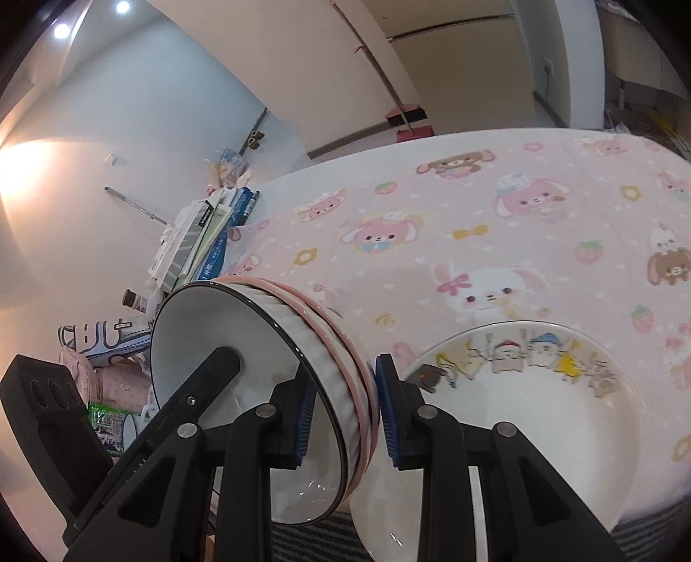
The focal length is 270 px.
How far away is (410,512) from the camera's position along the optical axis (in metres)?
0.147

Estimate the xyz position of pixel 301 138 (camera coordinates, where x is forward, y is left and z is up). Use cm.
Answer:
(163.4, 31.0, 108.2)

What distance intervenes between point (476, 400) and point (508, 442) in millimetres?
119

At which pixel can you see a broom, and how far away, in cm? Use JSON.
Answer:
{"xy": [402, 117], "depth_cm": 116.5}

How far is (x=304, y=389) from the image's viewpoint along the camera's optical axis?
0.293 feet

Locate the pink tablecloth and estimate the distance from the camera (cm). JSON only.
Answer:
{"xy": [497, 242], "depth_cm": 21.4}

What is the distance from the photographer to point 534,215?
0.200 meters

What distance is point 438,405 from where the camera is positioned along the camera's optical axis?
0.557 ft

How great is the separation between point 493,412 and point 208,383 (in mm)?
187

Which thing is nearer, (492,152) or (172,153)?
(492,152)

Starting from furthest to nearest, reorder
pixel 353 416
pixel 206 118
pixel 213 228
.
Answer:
pixel 206 118 → pixel 213 228 → pixel 353 416

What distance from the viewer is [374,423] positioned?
97 millimetres

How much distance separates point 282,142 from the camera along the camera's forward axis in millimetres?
2272

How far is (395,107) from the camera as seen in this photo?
1155 mm

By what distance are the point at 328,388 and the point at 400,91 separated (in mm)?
1447

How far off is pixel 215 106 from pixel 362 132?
2.074m

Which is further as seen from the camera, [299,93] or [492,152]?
[299,93]

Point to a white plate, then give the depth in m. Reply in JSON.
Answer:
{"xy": [518, 415], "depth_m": 0.145}

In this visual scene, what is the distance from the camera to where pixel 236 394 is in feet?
0.456

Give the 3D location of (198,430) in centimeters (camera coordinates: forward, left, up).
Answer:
(6.4, 4.5, -4.2)
